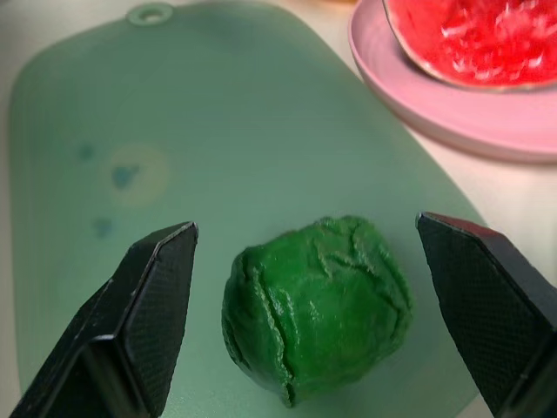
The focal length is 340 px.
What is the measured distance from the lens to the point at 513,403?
0.205 feet

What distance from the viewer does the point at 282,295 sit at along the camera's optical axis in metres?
0.096

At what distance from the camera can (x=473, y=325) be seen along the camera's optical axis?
0.074m

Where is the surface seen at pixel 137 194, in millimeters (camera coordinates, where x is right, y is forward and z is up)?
(-71, 179, 7)

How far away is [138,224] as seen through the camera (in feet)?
0.556

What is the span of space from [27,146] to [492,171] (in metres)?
0.262

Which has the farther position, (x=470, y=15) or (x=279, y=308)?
(x=470, y=15)

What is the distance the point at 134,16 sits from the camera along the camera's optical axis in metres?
0.273

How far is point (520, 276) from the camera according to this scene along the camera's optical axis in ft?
0.210

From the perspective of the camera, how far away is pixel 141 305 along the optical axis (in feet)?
0.203

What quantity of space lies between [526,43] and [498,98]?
0.119 ft

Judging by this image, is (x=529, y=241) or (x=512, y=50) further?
(x=512, y=50)

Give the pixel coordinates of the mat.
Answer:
(130, 131)

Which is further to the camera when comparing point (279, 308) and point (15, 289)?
point (15, 289)

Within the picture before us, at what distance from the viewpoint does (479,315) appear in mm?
71

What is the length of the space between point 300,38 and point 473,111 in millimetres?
130

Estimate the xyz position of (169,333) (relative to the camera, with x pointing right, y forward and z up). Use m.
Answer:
(-0.023, 0.074, -0.027)

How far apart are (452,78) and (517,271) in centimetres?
19.7
